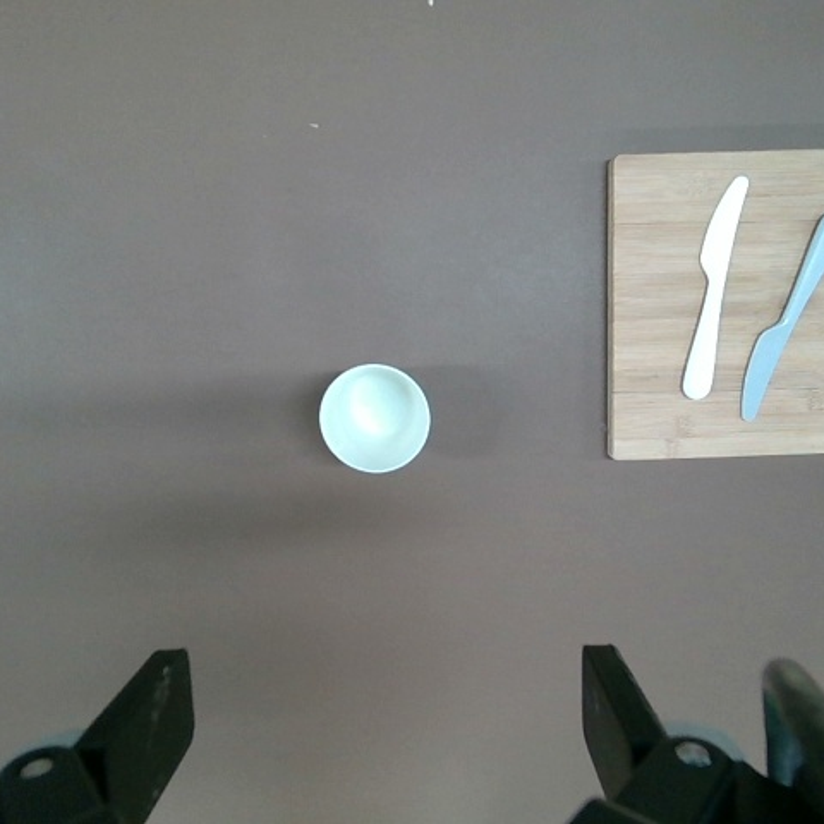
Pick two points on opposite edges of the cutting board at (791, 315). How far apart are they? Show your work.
Real size: about 23.6 cm
Edge pixels: (787, 152), (795, 452)
Size in pixels = sqrt((795 - 787)^2 + (452 - 152)^2) = 300 px
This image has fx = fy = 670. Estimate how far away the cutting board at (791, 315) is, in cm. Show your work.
Distance from the camera = focal length * real size / size in pixels = 670 * 23.6 / 300 = 52.7 cm
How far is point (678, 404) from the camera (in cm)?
53.0
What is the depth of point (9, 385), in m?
0.533
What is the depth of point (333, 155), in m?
0.514
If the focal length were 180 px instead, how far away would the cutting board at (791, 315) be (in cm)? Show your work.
Distance from the camera = focal length * real size / size in pixels = 180 * 23.6 / 300 = 14.2 cm
